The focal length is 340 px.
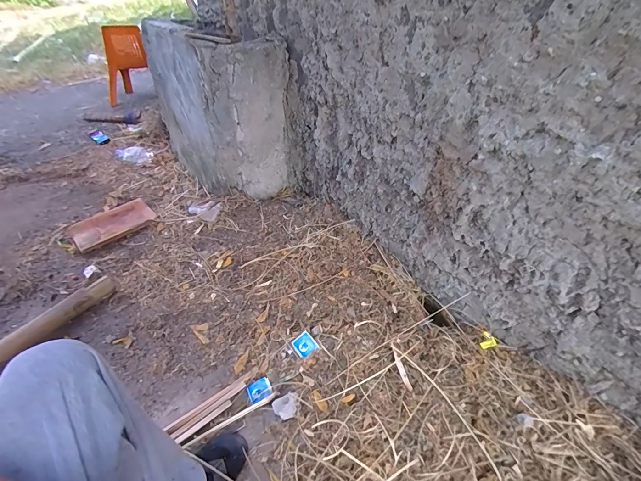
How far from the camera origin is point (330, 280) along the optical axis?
1086 mm

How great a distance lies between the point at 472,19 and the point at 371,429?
911 millimetres

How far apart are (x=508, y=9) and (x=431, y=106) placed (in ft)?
0.748

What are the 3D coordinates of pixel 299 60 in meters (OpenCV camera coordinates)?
(-0.067, -0.581, 1.083)

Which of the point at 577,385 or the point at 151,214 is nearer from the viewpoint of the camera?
the point at 577,385

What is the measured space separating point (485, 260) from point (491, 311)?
154 millimetres

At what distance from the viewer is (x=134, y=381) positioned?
88.6cm

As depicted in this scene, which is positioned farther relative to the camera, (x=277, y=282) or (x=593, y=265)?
(x=277, y=282)

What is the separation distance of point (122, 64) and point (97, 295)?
5.624 ft

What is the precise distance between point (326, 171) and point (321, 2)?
501 mm

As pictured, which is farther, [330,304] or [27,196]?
[27,196]

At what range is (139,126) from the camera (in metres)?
1.859

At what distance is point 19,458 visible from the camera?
367 mm

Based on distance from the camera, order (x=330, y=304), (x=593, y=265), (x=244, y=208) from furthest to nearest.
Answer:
(x=244, y=208), (x=330, y=304), (x=593, y=265)

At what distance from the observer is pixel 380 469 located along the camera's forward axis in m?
0.707

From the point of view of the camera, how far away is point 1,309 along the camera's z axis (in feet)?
3.457

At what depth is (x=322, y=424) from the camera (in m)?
0.792

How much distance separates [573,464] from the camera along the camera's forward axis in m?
0.703

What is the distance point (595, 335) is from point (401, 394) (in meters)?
0.446

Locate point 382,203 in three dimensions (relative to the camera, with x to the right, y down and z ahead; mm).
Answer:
(199, -121, 1080)

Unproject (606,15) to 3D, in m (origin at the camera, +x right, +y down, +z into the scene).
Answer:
(0.452, -0.355, 0.529)

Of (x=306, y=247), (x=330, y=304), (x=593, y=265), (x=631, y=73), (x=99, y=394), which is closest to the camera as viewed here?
(x=99, y=394)

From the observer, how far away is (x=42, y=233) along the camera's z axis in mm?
1336
